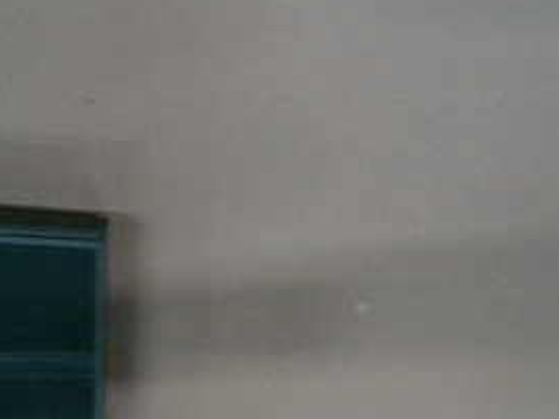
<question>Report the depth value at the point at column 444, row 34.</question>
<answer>8.1 in.</answer>
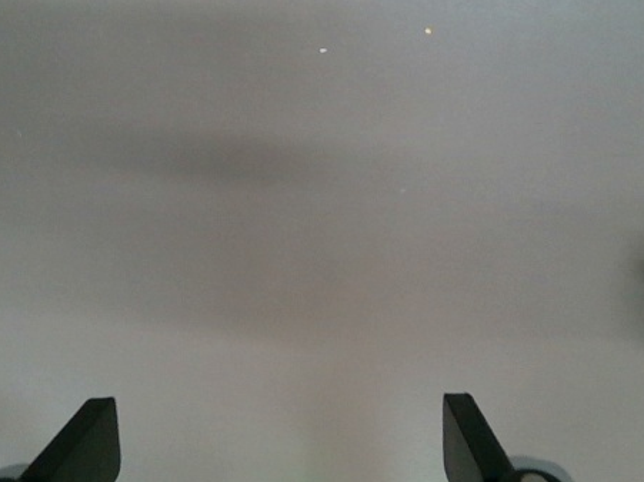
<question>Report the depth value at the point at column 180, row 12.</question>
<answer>16.7 in.</answer>
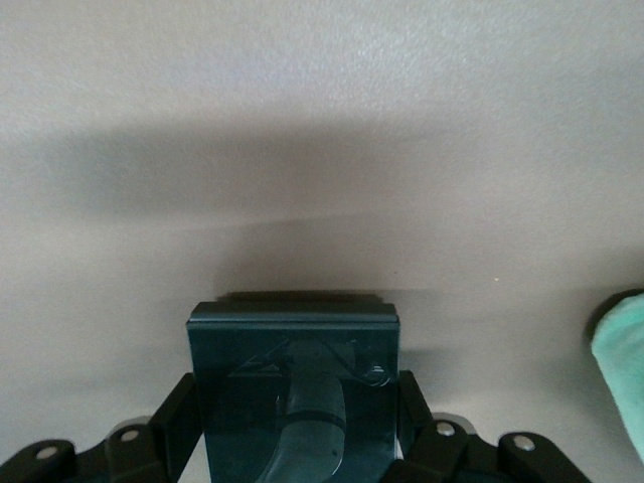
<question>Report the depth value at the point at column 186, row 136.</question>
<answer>5.1 in.</answer>
